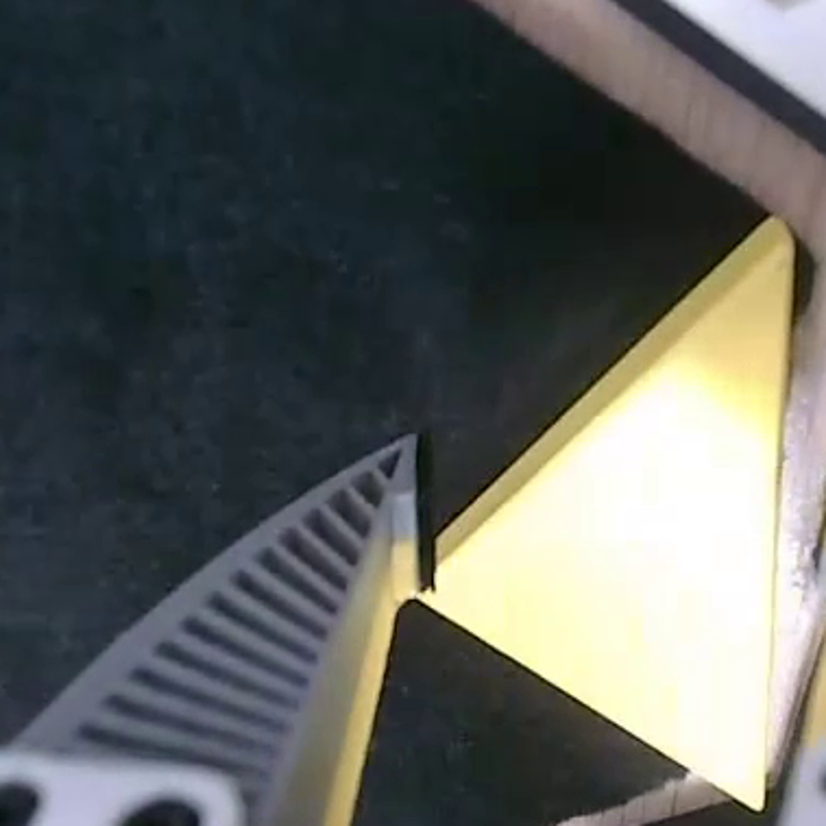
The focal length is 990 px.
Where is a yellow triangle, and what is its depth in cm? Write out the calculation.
Location: (613, 563)
Edge pixels: (481, 498), (775, 514)
Size in the image = √((775 - 481)² + (514 - 498)²) = 294 px
Actual size ≈ 3.9 cm
Distance = focal length × actual size / size in the image = 990 × 3.9 / 294 = 13.1 cm
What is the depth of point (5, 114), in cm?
11.0
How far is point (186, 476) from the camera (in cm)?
13.3
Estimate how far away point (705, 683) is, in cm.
14.6
